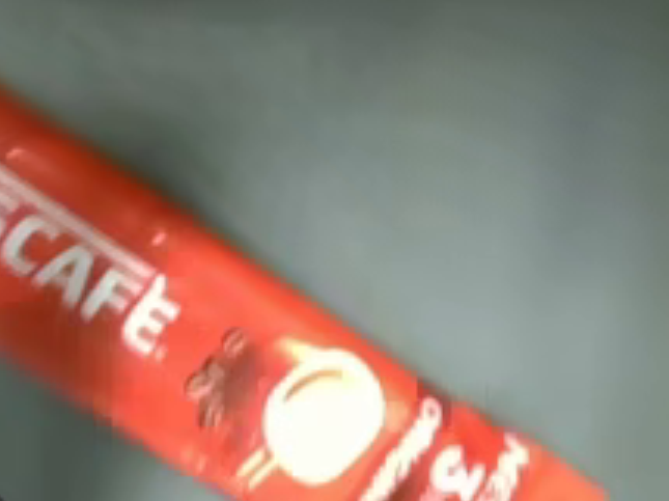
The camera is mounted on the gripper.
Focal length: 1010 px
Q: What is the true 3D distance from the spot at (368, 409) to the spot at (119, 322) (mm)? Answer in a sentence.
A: Taking depth into account, the spot at (368, 409) and the spot at (119, 322) are 42mm apart.
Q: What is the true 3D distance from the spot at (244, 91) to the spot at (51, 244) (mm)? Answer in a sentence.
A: Taking depth into account, the spot at (244, 91) and the spot at (51, 244) are 36mm apart.
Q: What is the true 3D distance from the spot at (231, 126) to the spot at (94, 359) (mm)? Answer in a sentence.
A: Taking depth into account, the spot at (231, 126) and the spot at (94, 359) are 40mm apart.
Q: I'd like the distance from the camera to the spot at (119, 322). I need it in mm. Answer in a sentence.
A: The spot at (119, 322) is at a depth of 154mm.
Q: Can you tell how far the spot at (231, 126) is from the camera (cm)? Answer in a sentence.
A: Measured from the camera, the spot at (231, 126) is 15.4cm away.
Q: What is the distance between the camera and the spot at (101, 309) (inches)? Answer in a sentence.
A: Measured from the camera, the spot at (101, 309) is 6.0in away.
